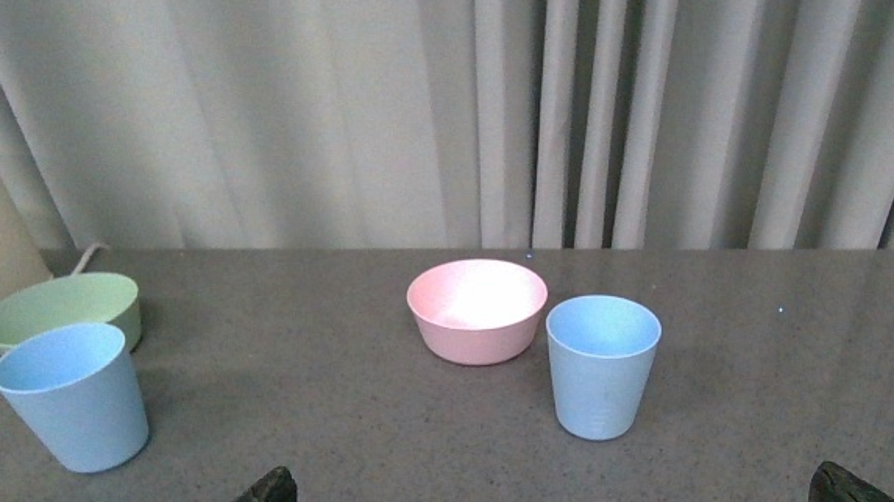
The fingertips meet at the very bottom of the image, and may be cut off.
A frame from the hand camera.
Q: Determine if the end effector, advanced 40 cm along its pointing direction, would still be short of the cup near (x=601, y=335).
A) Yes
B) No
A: B
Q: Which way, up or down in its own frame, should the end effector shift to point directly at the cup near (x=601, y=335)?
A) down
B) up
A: A
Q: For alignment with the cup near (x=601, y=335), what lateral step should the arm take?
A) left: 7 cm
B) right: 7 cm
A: B
